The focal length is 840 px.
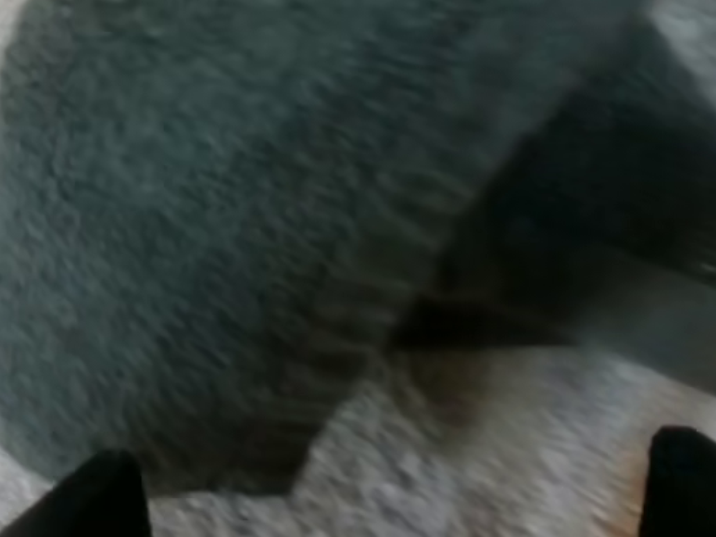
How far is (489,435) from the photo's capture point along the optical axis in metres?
0.170

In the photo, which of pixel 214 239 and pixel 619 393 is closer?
pixel 214 239

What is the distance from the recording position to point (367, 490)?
175 millimetres

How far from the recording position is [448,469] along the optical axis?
0.171 metres

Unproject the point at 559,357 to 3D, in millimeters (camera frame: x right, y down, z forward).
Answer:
(39, 17, 162)

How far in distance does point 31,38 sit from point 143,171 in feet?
0.100

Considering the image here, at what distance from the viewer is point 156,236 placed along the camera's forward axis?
0.403 ft

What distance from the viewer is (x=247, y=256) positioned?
119 millimetres

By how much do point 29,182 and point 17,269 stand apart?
0.014m

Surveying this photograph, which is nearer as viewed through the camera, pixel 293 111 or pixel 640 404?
pixel 293 111

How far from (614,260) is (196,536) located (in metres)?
0.112

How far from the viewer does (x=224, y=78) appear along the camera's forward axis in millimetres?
121

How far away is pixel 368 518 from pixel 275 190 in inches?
3.36

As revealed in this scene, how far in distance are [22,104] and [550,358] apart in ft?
0.340

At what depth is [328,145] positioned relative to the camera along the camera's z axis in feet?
0.381

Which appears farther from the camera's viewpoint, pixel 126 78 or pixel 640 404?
pixel 640 404

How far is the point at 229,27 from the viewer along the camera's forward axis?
122mm

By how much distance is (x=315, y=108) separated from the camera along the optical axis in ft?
0.384

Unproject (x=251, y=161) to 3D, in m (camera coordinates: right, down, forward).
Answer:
(-0.015, -0.015, 0.119)

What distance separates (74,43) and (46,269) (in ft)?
0.113

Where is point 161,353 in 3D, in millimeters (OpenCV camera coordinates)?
(-29, 12, 123)
